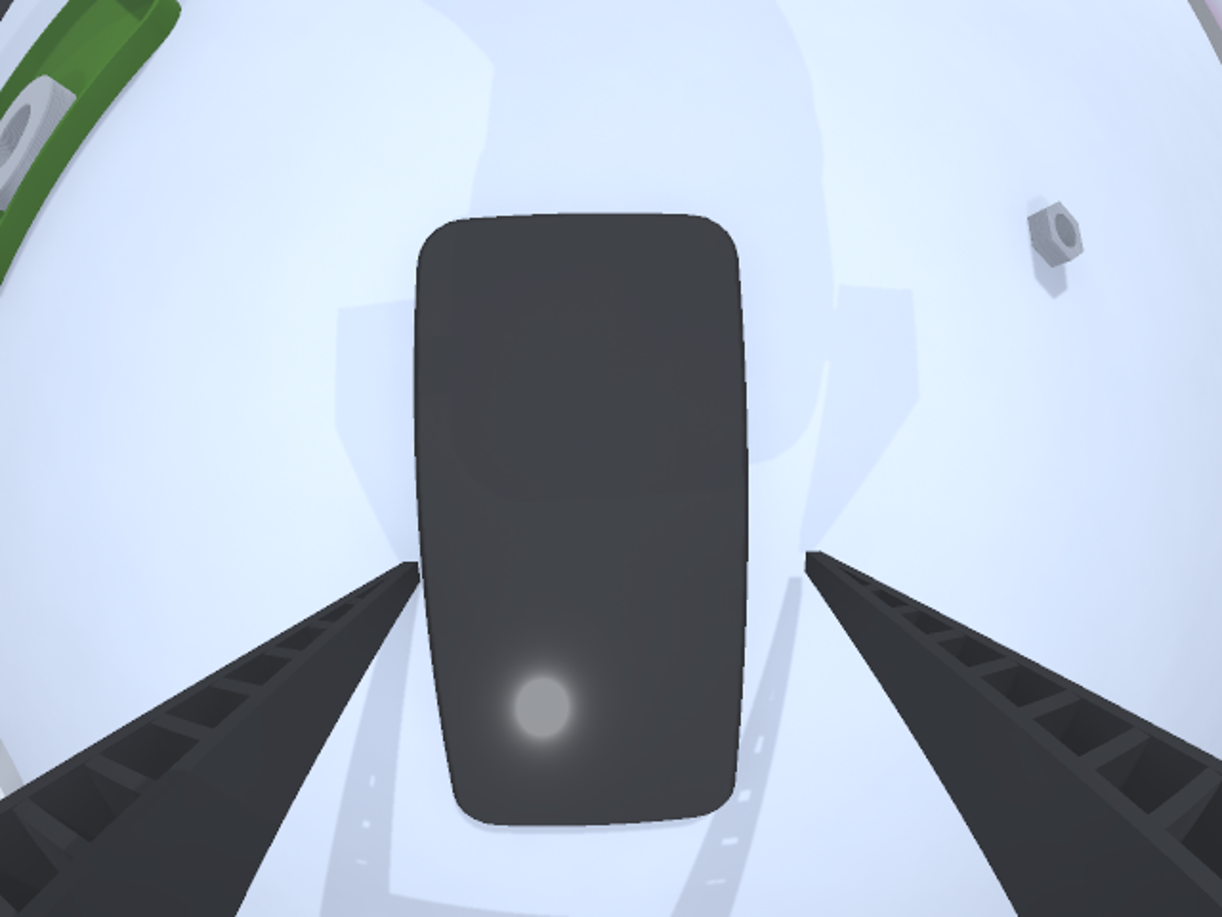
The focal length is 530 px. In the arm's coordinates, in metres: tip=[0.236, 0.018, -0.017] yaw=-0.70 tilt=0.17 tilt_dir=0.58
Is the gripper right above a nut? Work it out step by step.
Nut: pixel (1049, 239)
Where the gripper would land: (611, 567)
Error right in the picture ≈ 0.145 m
Error up in the picture ≈ 0.095 m
Picture right, in the arm's axes = (cos(yaw), sin(yaw)) = (cos(-0.70), sin(-0.70)) = (0.765, -0.644)
Picture up, in the arm's axes = (-sin(yaw), cos(yaw)) = (0.644, 0.765)
Move = error right × picture right + error up × picture up = 0.145 × (0.765, -0.644) + 0.095 × (0.644, 0.765) = (0.172, -0.021) m
New position = tip + move = (0.236, 0.018) + (0.172, -0.021) = (0.408, -0.003) m
Length of the move = √(0.172² + (-0.021)²) = 0.173 m
Lined up (within 0.02 m)? 0.173 ≥ 0.02, so no
